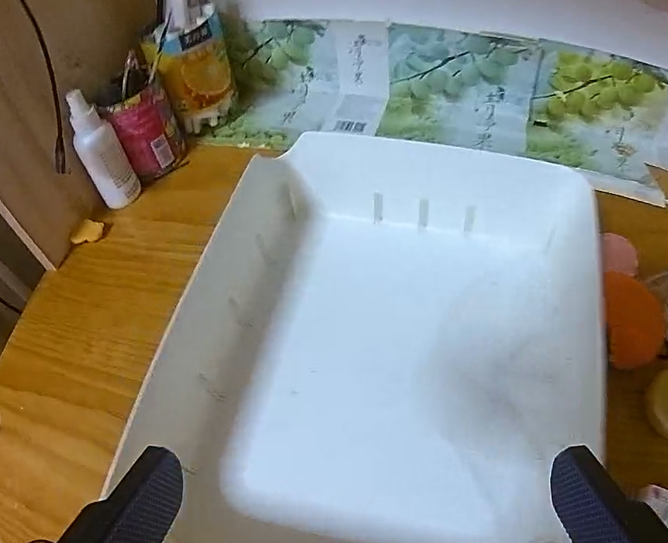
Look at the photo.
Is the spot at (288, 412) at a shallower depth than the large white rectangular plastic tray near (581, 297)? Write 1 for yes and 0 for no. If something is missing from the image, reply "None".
0
